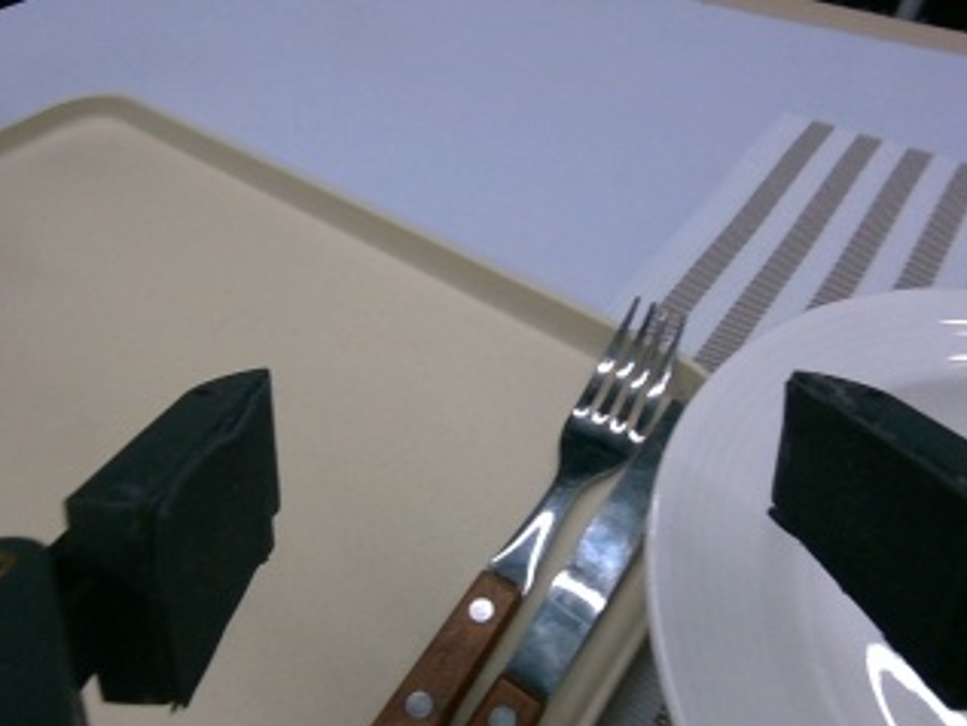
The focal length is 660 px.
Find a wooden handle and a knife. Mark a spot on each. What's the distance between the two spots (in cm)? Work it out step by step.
Wooden handle: at (449, 669), depth ≈ 15.8 cm
Knife: at (584, 587), depth ≈ 17.7 cm
Gap in the image plane ≈ 3.8 cm
Depth gap = 17.7 - 15.8 = 1.9 cm
Straight-line distance = √(gap in the image plane² + depth gap²) = √(3.8² + 1.9²) = 4.2 cm
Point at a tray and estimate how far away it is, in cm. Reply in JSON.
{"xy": [105, 263], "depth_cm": 28.1}
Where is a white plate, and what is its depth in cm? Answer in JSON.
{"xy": [776, 663], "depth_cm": 14.3}
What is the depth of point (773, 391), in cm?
18.5
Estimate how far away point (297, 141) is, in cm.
34.3
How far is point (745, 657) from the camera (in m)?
0.142
